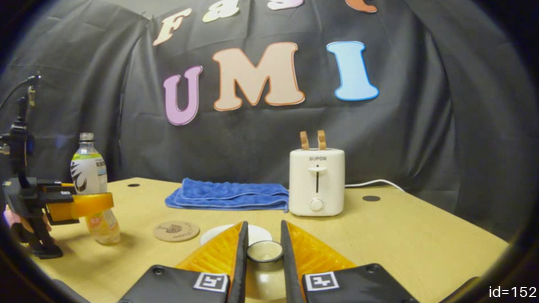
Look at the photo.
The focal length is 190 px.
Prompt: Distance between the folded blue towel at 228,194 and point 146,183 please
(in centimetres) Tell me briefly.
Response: ~50.6 cm

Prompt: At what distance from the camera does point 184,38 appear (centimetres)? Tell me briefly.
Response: It's roughly 84.5 cm from the lens.

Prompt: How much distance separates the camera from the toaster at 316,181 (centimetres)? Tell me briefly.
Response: Somewhere near 41.9 cm.

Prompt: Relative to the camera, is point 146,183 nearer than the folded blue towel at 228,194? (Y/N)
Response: N

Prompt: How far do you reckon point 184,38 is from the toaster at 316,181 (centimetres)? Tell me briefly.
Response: ~115.4 cm

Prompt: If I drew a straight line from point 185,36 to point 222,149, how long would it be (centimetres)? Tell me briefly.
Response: Best guess: 84.2 cm.

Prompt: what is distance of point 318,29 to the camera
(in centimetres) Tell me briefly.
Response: 67.2 cm from the camera.

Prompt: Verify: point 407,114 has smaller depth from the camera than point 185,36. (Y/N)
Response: Y

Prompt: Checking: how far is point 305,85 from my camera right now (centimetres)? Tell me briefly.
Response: Depth: 72.3 cm.

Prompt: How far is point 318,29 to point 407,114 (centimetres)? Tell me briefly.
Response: Around 59.0 cm, point to point.

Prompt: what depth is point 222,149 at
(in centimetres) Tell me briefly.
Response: Roughly 83.3 cm from the viewpoint.

